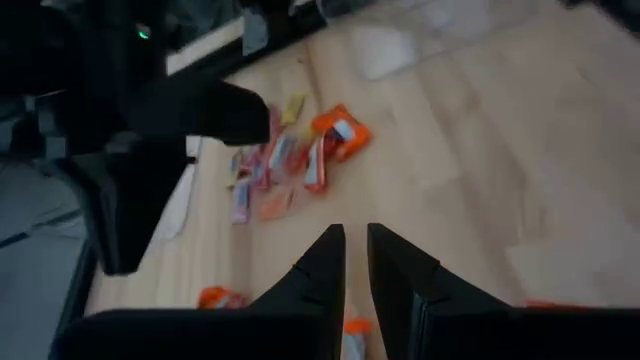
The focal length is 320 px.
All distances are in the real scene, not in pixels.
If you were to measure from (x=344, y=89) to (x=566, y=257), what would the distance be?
0.318m

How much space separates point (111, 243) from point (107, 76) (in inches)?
3.56

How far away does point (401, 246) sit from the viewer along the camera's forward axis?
0.086m

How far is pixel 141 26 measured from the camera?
175 mm

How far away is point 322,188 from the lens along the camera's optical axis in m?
0.368

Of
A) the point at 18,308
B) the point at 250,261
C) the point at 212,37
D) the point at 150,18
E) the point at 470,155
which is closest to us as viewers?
the point at 150,18

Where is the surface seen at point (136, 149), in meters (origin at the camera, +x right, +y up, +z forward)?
(-0.100, 0.018, 0.173)

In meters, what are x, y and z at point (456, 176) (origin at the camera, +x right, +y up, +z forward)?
(0.134, 0.006, 0.322)

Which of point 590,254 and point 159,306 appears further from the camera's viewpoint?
point 159,306

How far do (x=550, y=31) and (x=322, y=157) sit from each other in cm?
29.4

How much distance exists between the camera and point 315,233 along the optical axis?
0.355m

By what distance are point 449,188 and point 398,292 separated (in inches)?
10.62

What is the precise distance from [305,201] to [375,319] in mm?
154

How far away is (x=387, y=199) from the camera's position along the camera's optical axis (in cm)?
34.0

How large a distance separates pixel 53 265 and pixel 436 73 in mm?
2440

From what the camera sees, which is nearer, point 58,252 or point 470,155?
point 470,155

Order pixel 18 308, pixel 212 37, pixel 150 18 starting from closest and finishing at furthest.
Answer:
pixel 150 18, pixel 212 37, pixel 18 308

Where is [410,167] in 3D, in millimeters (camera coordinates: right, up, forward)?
(95, 17, 348)

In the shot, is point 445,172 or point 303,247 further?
point 303,247

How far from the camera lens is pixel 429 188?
0.328 meters

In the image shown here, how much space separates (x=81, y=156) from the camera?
0.551 feet

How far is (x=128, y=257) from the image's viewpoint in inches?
7.35

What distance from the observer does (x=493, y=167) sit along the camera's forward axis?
311 mm
